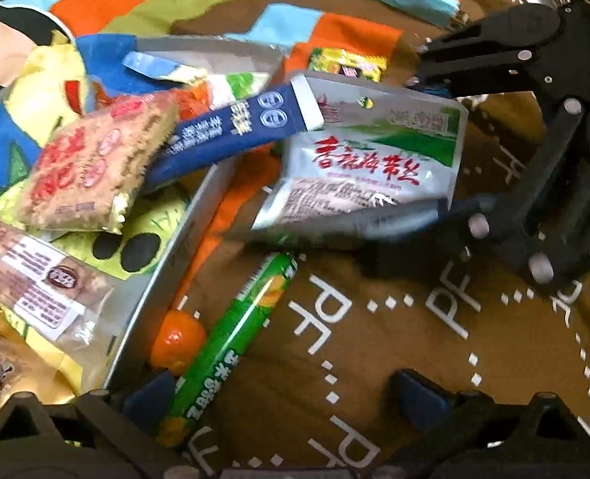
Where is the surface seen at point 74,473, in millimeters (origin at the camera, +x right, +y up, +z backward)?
(-42, -42, -46)

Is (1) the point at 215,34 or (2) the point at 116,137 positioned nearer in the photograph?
(2) the point at 116,137

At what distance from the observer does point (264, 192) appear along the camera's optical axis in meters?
0.198

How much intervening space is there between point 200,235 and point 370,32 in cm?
21.5

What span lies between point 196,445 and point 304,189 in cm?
12.7

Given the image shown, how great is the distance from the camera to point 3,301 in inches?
4.71

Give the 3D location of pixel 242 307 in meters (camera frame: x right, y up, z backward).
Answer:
(-0.024, -0.030, -0.156)

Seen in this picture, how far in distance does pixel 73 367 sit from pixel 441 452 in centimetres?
13.9

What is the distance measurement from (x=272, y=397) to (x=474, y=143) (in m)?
0.189

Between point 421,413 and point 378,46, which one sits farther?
point 378,46

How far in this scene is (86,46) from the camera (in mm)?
250

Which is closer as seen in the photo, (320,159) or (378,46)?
(320,159)

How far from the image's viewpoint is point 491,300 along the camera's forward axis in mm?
154

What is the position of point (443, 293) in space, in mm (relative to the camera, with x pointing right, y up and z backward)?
(72, -24, -158)

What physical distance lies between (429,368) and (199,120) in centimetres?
16.4

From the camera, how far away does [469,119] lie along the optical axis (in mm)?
207

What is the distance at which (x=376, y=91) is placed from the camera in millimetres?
153

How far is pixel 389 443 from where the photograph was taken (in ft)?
0.402

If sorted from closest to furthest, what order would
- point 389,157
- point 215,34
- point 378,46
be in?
point 389,157 < point 378,46 < point 215,34

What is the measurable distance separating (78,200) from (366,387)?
159mm

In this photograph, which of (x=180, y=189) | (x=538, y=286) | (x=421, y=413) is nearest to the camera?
(x=538, y=286)

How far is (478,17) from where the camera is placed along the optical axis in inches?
10.05

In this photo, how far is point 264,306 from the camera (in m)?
0.158
